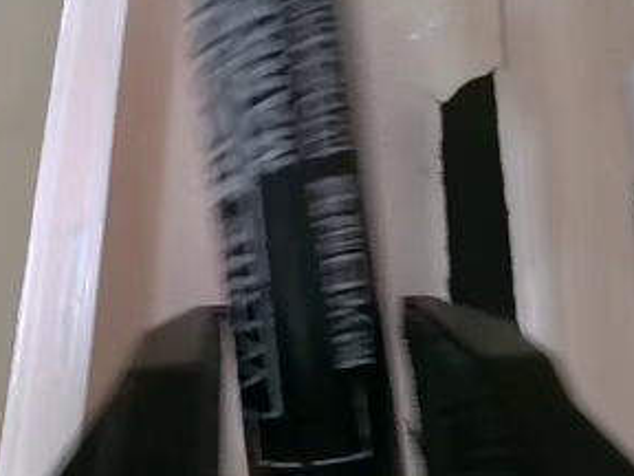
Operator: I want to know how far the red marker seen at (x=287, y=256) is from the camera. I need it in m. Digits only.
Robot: 0.097
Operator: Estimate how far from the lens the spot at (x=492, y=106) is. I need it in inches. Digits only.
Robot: 9.1
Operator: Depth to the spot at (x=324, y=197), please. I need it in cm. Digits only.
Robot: 9.7
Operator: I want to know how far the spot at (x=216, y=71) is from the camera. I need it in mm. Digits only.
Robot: 99
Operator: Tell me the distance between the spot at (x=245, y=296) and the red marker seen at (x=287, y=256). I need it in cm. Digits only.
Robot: 0.7
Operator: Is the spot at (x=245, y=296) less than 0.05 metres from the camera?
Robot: nope
